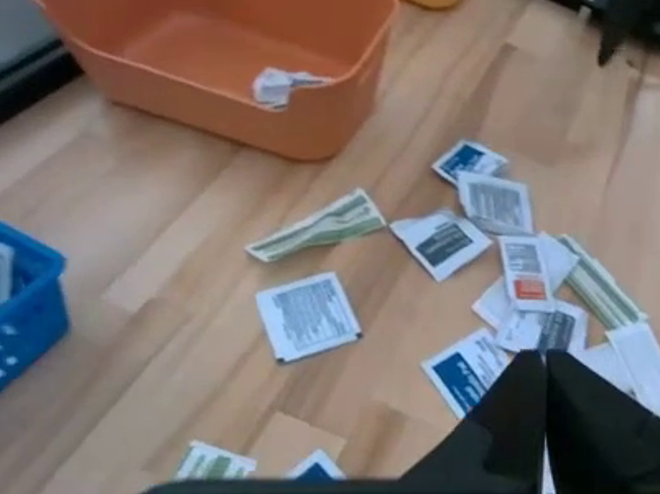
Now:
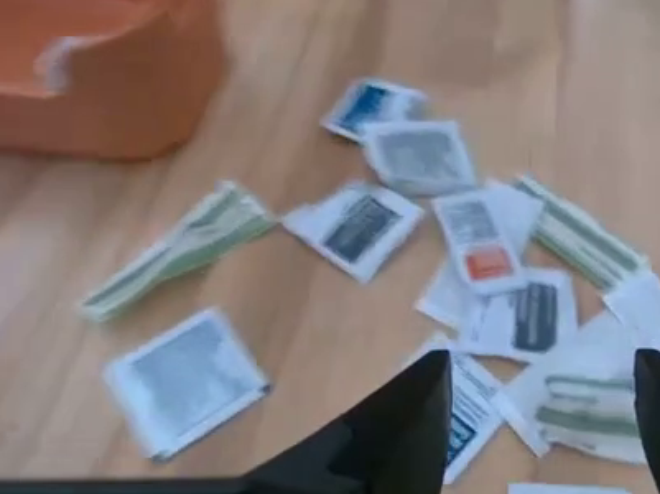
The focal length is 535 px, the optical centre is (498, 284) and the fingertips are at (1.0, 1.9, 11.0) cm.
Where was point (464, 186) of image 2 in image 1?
[524, 232]
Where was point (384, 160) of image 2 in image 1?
[470, 200]
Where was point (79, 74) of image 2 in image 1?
[296, 102]
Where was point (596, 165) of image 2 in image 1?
[624, 240]
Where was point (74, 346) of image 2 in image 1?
[240, 274]
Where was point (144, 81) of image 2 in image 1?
[331, 113]
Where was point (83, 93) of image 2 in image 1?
[291, 112]
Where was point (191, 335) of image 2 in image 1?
[317, 286]
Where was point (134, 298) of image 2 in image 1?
[285, 253]
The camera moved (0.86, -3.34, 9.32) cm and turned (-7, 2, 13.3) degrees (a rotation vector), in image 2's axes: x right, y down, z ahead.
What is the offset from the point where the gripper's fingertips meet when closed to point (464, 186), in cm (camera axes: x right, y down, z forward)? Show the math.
Match in image 1: (524, 232)
Lens distortion: small
Without the rotation = (524, 232) rotated by (7, -2, -13.3) degrees = (485, 163)
Parallax in y = 163 − 186 = -23 px
Pixels from centre = 163 − 284 = -121 px
Depth = (focal length × move down − pixels from centre × move ahead) ÷ parallax = (535 × (-3.34) − (-121) × 9.32) ÷ (-23) = (-1786.9 − (-1127.72)) ÷ (-23) = -659.18 ÷ (-23) = 28.7 cm
Right of the camera = (x − centre x) × depth ÷ focal length = (464 − 498) × 28.7 ÷ 535 = -1.8 cm
Down from the camera = (y − centre y) × depth ÷ focal length = (186 − 284) × 28.7 ÷ 535 = -5.3 cm
Offset = (right, down, depth) − fingertips = (-1.8, -5.3, 28.7) − (1.0, 1.9, 11.0) = (-2.8, -7.2, 17.7) cm
Between the fingers? no
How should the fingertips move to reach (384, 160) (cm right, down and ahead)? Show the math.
Match in image 1: (470, 200)
Lens distortion: small
Without the rotation = (470, 200) rotated by (7, -2, -13.3) degrees = (424, 143)
Parallax in x = 424 − 384 = 40 px
Pixels from centre = 424 − 498 = -74 px
Depth = (focal length × move right − pixels from centre × move ahead) ÷ parallax = (535 × 0.86 − (-74) × 9.32) ÷ 40 = (460.1 − (-689.68)) ÷ 40 = 1149.78 ÷ 40 = 28.7 cm
Right of the camera = (x − centre x) × depth ÷ focal length = (384 − 498) × 28.7 ÷ 535 = -6.1 cm
Down from the camera = (y − centre y) × depth ÷ focal length = (160 − 284) × 28.7 ÷ 535 = -6.7 cm
Offset = (right, down, depth) − fingertips = (-6.1, -6.7, 28.7) − (1.0, 1.9, 11.0) = (-7.1, -8.6, 17.7) cm
Between the fingers? no
